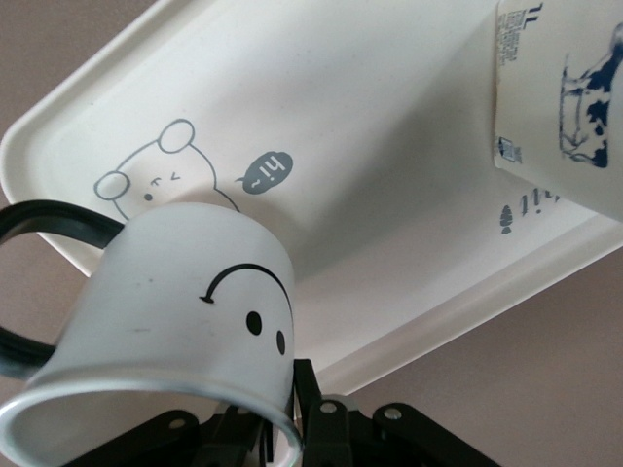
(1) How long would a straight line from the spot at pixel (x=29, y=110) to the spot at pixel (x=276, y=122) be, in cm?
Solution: 10.3 cm
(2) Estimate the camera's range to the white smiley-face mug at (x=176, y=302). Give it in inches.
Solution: 4.6 in
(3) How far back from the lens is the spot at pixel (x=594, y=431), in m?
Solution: 0.286 m
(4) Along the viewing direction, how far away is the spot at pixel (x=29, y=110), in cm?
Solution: 15.6 cm
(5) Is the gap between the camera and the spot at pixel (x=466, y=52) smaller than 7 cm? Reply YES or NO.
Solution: NO
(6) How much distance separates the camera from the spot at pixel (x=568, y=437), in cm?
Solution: 28.6 cm
